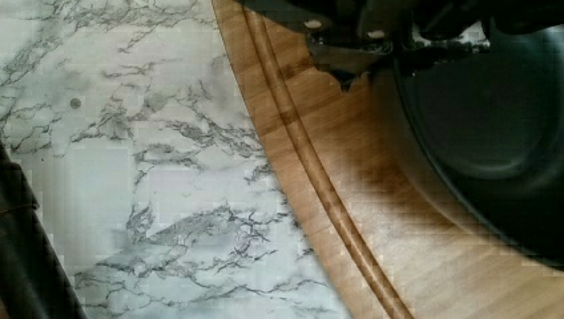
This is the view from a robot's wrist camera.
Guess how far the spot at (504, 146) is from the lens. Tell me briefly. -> The spot at (504, 146) sits about 21.0 cm away.
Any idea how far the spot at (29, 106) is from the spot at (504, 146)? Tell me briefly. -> ~26.4 cm
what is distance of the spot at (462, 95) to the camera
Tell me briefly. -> I'd say 20.9 cm.
